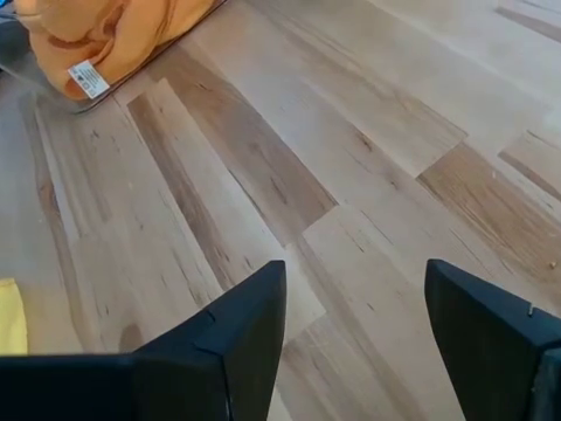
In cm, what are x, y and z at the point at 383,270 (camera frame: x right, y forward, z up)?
(5.7, 20.3, -3.3)

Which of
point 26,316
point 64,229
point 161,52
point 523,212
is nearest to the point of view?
point 523,212

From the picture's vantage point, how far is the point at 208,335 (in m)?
0.07

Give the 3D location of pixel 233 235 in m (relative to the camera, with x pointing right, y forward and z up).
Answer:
(-0.030, 0.255, -0.016)

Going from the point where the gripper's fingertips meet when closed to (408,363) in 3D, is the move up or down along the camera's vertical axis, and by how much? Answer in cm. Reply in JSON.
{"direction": "down", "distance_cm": 5.5}

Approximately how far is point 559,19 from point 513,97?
0.07 m

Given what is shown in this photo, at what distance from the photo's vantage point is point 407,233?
0.683ft

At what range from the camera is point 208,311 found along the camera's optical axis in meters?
0.07

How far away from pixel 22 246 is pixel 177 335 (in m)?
0.33

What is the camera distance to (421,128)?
0.24m

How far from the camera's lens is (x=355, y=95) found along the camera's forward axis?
273mm

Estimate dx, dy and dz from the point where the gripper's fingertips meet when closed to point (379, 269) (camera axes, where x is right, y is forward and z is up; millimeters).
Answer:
(31, 98, -14)

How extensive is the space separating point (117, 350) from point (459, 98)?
270 mm

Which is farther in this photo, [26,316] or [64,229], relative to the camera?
[64,229]

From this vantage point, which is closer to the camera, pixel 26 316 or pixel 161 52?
pixel 26 316

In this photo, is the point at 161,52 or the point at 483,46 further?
the point at 161,52

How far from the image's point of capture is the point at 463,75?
0.24 meters

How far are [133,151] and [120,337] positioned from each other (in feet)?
0.52

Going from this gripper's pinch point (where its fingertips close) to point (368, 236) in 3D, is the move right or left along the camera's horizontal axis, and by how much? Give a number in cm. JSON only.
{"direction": "right", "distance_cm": 2.8}

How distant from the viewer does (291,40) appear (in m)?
0.33

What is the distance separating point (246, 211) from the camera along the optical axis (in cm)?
26.0

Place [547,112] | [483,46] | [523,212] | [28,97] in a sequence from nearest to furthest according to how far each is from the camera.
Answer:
[523,212] → [547,112] → [483,46] → [28,97]

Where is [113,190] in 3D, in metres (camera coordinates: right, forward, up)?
(-0.132, 0.323, 0.016)

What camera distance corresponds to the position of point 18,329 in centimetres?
27.1

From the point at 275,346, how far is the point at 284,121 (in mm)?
219

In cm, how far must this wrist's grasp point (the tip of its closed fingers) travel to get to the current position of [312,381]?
10.8

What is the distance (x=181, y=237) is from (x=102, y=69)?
206 millimetres
